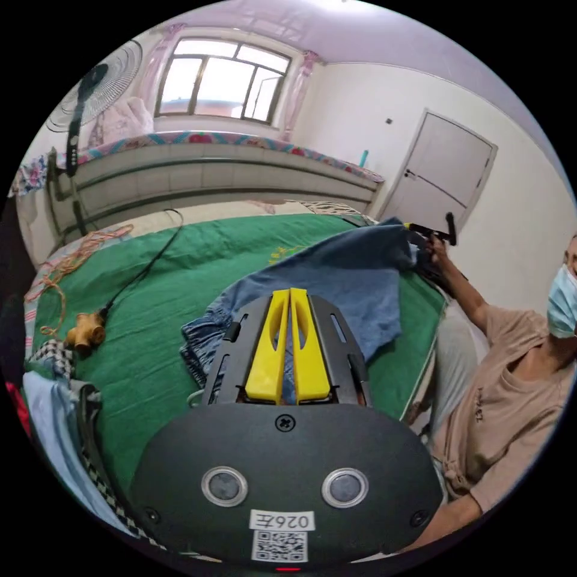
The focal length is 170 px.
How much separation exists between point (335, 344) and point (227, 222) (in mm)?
582

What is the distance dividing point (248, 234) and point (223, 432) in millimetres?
543

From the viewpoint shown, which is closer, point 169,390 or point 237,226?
point 169,390

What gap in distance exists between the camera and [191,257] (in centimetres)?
40.2

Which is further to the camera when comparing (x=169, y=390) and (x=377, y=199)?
(x=377, y=199)

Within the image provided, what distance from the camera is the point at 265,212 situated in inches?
27.75

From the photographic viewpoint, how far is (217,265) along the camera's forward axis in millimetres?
413

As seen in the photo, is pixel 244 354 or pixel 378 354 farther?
pixel 378 354

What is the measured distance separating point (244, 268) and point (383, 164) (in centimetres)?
277.3

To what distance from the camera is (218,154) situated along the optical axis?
82.8 cm

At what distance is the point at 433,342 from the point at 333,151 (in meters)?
3.126

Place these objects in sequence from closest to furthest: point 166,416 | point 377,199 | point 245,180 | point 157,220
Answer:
point 166,416 → point 157,220 → point 245,180 → point 377,199

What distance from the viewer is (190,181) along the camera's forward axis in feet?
2.813

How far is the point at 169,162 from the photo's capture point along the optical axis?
26.61 inches

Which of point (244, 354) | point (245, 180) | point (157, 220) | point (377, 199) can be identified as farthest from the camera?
point (377, 199)

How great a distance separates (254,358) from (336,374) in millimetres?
38

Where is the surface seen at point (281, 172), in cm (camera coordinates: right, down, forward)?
(-7.2, -100.8, 119.9)

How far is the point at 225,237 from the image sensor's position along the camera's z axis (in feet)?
1.578

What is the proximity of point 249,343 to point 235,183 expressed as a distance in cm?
135.1

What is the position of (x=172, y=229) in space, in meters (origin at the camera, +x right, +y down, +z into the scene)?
(-0.369, -0.202, 0.436)

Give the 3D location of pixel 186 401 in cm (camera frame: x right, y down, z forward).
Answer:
(-15.7, 16.2, 19.8)

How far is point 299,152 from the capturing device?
1.122 m

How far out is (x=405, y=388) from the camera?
302 mm
